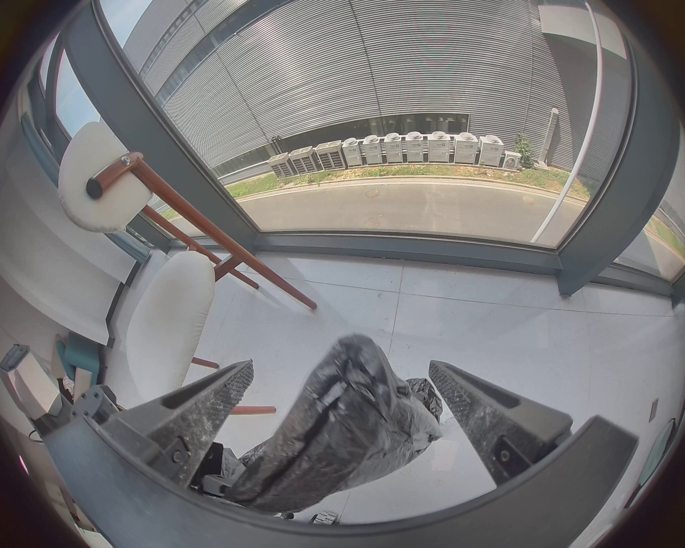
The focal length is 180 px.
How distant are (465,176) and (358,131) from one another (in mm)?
326

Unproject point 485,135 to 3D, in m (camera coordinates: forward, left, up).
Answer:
(0.315, -0.358, 0.345)

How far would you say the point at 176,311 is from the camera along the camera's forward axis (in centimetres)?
30.3

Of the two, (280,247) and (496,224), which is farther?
(280,247)

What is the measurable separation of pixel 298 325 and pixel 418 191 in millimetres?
640

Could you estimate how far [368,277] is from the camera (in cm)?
71.4

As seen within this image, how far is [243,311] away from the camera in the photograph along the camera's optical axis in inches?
32.14

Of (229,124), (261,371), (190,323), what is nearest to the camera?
(190,323)

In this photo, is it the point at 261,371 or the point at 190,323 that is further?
the point at 261,371

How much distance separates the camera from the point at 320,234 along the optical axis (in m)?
0.83

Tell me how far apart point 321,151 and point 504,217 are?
62.4cm

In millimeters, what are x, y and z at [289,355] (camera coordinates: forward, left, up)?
(651, 191, -299)

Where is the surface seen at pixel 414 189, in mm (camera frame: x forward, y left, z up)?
(524, -231, 268)

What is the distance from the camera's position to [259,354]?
68.4 cm

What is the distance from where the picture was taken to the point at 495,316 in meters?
0.50

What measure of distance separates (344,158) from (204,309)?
0.53 m

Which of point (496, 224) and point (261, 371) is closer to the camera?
point (496, 224)

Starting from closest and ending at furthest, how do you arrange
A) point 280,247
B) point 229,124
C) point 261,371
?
1. point 229,124
2. point 261,371
3. point 280,247

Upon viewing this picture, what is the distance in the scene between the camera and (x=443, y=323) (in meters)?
0.55

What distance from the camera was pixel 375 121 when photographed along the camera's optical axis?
1.248 ft

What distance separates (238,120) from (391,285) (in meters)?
0.77

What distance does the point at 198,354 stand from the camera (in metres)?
0.78

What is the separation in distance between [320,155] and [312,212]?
0.866ft
